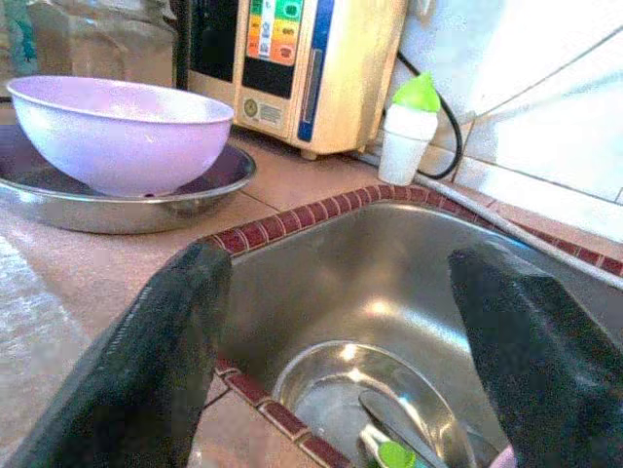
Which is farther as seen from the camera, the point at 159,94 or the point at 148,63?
the point at 148,63

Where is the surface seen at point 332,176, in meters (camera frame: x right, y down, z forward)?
(0.023, -0.055, 0.411)

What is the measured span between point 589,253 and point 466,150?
0.176m

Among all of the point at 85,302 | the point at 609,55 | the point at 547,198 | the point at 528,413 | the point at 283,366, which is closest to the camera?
the point at 528,413

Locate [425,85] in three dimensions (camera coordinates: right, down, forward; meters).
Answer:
(0.116, -0.145, 0.394)

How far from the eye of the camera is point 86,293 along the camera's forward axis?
182 mm

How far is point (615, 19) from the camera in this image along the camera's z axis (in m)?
0.366

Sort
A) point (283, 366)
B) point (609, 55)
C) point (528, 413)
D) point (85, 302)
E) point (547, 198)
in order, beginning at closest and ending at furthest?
point (528, 413), point (85, 302), point (283, 366), point (609, 55), point (547, 198)

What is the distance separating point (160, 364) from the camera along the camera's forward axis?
0.198 ft

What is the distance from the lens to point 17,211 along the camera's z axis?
8.71 inches

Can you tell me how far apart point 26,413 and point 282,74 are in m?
0.356

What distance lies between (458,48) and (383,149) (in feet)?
0.513

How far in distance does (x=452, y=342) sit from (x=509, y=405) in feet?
1.188

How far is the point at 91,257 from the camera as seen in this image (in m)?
0.207

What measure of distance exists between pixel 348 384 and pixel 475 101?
0.344 m

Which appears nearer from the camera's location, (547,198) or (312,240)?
(312,240)

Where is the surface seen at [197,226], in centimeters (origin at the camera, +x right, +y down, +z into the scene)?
(-7.5, -0.2, 25.8)

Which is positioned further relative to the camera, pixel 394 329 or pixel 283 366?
pixel 394 329

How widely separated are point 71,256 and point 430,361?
1.096 ft

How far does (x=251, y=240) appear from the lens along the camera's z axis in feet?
0.885

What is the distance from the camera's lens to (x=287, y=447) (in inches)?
5.21

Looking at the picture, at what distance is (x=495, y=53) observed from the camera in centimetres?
43.0

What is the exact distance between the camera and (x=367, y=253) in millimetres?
407
